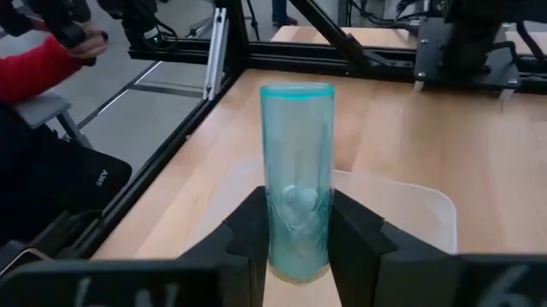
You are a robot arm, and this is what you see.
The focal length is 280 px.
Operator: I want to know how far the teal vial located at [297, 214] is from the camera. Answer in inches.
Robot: 3.5 inches
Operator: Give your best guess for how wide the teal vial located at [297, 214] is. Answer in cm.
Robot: 2.2 centimetres
